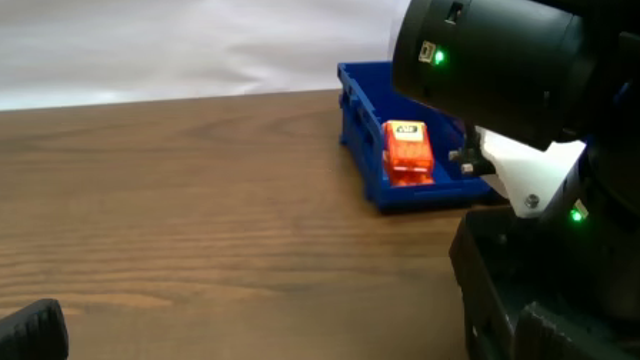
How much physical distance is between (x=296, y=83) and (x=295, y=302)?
0.365 metres

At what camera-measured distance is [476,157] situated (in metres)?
0.267

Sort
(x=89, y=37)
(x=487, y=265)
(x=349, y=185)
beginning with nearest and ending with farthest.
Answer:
(x=487, y=265)
(x=349, y=185)
(x=89, y=37)

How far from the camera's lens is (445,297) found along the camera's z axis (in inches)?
13.13

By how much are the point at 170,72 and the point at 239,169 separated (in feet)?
0.681

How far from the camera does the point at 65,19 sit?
0.528 meters

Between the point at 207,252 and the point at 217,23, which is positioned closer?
the point at 207,252

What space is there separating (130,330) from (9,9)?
44.4 cm

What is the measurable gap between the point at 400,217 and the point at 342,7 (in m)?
0.299

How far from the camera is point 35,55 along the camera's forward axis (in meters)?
0.546

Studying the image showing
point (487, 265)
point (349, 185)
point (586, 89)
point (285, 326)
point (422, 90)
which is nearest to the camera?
point (586, 89)

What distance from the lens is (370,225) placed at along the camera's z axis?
399 millimetres

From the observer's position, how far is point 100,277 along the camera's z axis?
33.7 cm

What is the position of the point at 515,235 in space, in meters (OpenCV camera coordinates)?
(0.088, 0.025, 0.220)

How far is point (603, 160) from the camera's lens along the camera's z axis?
6.62 inches

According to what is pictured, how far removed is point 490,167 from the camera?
257 mm

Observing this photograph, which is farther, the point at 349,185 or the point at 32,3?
the point at 32,3

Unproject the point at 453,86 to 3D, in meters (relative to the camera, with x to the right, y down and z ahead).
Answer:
(0.044, -0.031, 0.157)

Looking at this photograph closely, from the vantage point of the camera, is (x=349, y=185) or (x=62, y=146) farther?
(x=62, y=146)

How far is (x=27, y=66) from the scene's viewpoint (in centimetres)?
55.2

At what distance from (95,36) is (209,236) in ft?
1.102

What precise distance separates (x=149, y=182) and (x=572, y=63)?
388 mm

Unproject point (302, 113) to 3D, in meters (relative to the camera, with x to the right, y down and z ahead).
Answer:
(-0.023, -0.083, 0.576)
